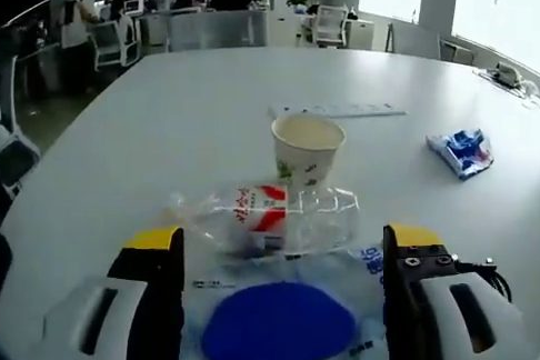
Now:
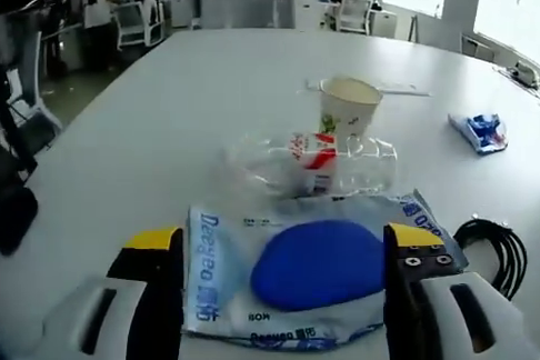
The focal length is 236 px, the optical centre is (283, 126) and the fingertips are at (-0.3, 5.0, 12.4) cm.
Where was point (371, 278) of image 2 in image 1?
[329, 343]
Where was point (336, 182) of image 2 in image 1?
[290, 239]
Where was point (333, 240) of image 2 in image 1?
[288, 304]
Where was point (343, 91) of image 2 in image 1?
[298, 137]
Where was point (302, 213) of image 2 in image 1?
[255, 274]
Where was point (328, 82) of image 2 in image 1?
[281, 126]
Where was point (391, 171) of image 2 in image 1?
[354, 222]
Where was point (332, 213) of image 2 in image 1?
[287, 274]
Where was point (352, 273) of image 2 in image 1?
[307, 339]
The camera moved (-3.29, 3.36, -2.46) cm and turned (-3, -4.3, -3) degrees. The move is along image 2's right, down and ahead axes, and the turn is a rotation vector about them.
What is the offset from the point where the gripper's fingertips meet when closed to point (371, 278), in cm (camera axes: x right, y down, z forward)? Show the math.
In image 1: (329, 343)
Lens distortion: too large to triangulate
Depth ≈ 13.6 cm
Right of the camera ≈ 6.4 cm
Down from the camera ≈ 11.0 cm
From the fingertips = (right, down, depth) − fingertips = (6.4, 11.0, 13.6) − (-0.3, 5.0, 12.4) = (6.7, 6.0, 1.2) cm
Between the fingers? no
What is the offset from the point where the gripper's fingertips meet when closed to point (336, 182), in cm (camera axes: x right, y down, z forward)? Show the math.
In image 1: (290, 239)
Lens distortion: too large to triangulate
Depth ≈ 20.3 cm
Right of the camera ≈ 4.7 cm
Down from the camera ≈ 5.0 cm
From the fingertips = (right, down, depth) − fingertips = (4.7, 5.0, 20.3) − (-0.3, 5.0, 12.4) = (5.0, 0.0, 7.9) cm
Between the fingers? no
